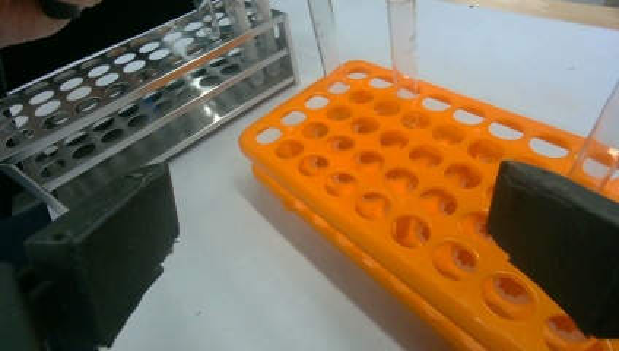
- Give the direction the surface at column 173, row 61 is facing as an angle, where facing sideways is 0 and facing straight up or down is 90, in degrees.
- 88 deg
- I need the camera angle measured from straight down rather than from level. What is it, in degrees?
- 43 deg
